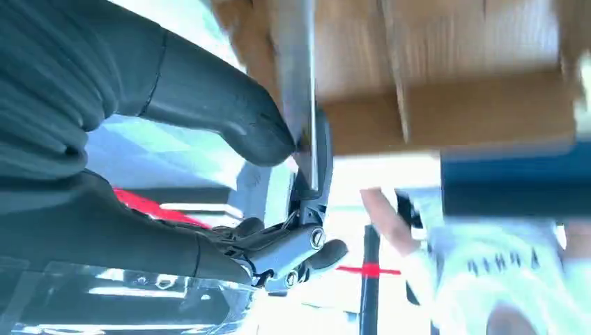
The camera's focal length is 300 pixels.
the box at pixel (x=445, y=105) range from camera = 242 mm
